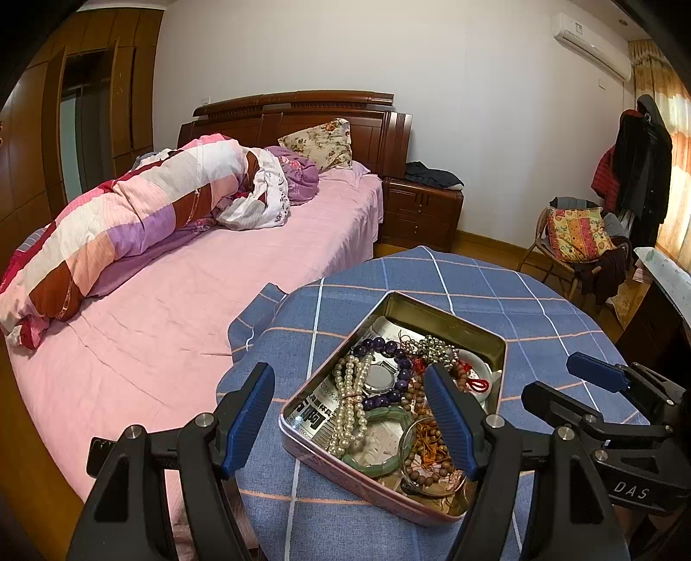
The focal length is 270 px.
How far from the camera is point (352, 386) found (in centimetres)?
22.1

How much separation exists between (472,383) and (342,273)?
236 mm

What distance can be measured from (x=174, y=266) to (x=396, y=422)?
2.327 ft

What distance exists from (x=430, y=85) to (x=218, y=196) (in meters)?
1.671

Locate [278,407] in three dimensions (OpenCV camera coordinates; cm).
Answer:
(-6.0, 9.5, 21.3)

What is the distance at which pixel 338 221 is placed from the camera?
0.969 m

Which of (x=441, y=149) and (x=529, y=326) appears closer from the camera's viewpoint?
(x=529, y=326)

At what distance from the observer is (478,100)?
135.6cm

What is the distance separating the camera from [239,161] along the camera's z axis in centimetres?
84.0

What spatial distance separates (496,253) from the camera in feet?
6.341

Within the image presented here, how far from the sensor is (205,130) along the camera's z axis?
1698 millimetres

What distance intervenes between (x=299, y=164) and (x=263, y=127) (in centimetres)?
93.5

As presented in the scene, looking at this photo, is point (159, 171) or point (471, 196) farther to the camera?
point (471, 196)

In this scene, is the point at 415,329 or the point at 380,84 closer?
the point at 415,329

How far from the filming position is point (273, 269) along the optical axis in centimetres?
66.1

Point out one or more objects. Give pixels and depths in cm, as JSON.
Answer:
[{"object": "tin", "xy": [497, 345], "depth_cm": 25.3}]

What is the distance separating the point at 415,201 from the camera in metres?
1.583

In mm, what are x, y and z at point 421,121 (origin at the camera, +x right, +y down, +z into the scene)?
(533, -1279, 1573)
